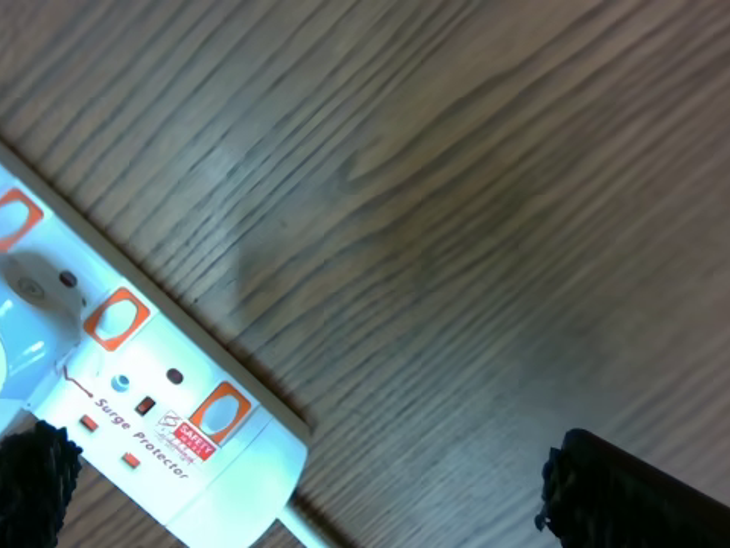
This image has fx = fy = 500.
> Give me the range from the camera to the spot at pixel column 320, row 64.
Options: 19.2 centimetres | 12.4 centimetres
19.2 centimetres
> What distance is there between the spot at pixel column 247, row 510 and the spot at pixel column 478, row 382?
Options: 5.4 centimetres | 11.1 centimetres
11.1 centimetres
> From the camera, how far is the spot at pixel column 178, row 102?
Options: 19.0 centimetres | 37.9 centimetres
19.0 centimetres
